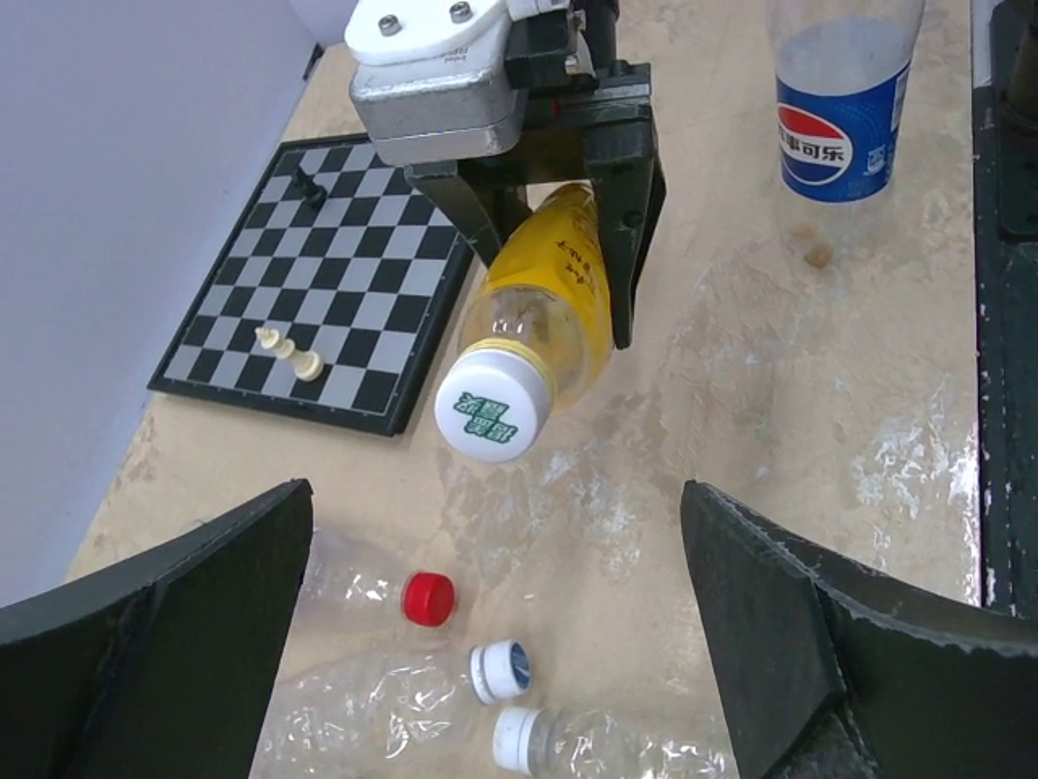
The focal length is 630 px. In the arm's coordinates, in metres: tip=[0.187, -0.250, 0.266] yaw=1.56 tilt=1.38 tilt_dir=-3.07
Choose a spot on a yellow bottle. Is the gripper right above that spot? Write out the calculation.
Yellow bottle: at (536, 341)
Going straight down, the gripper lands at: (701, 646)
Gap right in the picture ≈ 0.001 m
Gap up in the picture ≈ 0.058 m
Picture right, in the arm's axes = (cos(yaw), sin(yaw)) = (cos(1.56), sin(1.56)) = (0.011, 1.000)
Picture up, in the arm's axes = (-sin(yaw), cos(yaw)) = (-1.000, 0.011)
Move = gap right · picture right + gap up · picture up = 0.001 · (0.011, 1.000) + 0.058 · (-1.000, 0.011) = (-0.058, 0.002) m
New position = tip + move = (0.187, -0.250) + (-0.058, 0.002) = (0.129, -0.248) m
Distance to move = √((-0.058)² + 0.002²) = 0.058 m
Lined up (within 0.02 m)? 0.058 ≥ 0.02, so no
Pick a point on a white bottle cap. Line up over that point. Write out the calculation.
White bottle cap: at (516, 721)
Going straight down, the gripper lands at: (701, 646)
Gap right in the picture ≈ -0.091 m
Gap up in the picture ≈ -0.036 m
Picture right, in the arm's axes = (cos(yaw), sin(yaw)) = (cos(1.56), sin(1.56)) = (0.011, 1.000)
Picture up, in the arm's axes = (-sin(yaw), cos(yaw)) = (-1.000, 0.011)
Move = gap right · picture right + gap up · picture up = -0.091 · (0.011, 1.000) + (-0.036) · (-1.000, 0.011) = (0.035, -0.091) m
New position = tip + move = (0.187, -0.250) + (0.035, -0.091) = (0.222, -0.341) m
Distance to move = √(0.035² + (-0.091)²) = 0.097 m
Lined up before moving (within 0.02 m)? 0.097 ≥ 0.02, so no
